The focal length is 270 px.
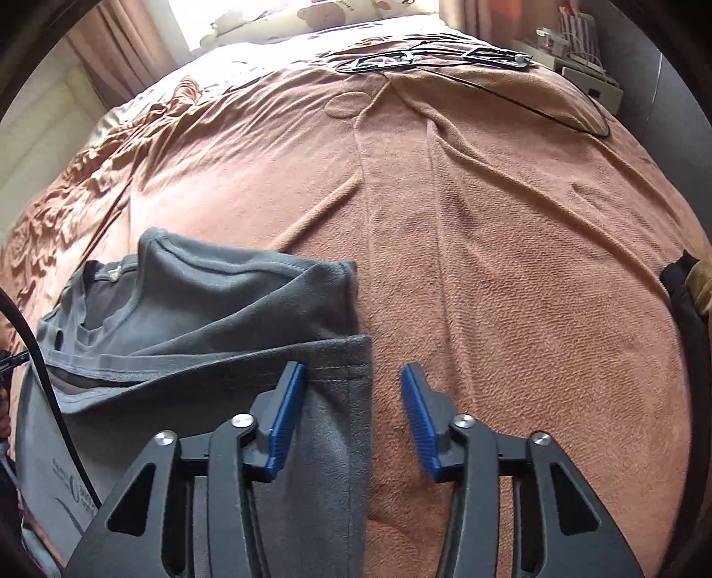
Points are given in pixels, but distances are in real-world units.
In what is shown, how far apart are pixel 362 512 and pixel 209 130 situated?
451 mm

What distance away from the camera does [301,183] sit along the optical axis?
0.211m

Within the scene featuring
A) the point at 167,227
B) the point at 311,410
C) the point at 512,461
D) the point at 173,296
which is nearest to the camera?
the point at 512,461

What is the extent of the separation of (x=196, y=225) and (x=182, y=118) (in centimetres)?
28.5

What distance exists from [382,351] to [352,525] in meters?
0.089

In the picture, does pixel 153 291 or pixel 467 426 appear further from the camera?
pixel 153 291

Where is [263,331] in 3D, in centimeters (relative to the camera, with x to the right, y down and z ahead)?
(-4.5, 1.7, 13.9)

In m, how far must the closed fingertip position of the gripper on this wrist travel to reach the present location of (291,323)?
0.040

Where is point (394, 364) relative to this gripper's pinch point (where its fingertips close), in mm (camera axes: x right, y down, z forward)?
(20, -4, 9)

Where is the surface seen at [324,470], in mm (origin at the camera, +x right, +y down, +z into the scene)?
(-13, 78, 111)

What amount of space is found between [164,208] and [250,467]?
31.7cm

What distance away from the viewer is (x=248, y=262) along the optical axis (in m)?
0.162

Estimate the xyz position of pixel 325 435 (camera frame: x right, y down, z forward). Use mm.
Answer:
(-12, 62, 118)

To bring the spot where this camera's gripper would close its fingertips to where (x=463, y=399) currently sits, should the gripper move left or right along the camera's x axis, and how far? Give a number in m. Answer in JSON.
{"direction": "right", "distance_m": 0.052}

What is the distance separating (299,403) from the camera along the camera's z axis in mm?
108

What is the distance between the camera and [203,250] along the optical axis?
176 mm

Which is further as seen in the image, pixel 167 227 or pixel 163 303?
pixel 167 227

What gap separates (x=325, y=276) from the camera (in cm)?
13.8

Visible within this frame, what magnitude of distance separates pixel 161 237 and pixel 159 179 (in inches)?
8.41

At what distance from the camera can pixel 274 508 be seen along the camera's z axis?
10.6 cm

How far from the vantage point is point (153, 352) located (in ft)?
0.493

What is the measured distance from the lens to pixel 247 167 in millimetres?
246

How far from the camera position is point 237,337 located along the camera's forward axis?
14.1 cm

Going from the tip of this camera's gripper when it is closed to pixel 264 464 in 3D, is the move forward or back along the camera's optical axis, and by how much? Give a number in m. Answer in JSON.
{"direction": "back", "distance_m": 0.064}

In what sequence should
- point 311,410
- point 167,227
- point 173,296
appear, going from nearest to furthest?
point 311,410, point 173,296, point 167,227

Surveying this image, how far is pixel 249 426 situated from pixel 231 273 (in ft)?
0.354
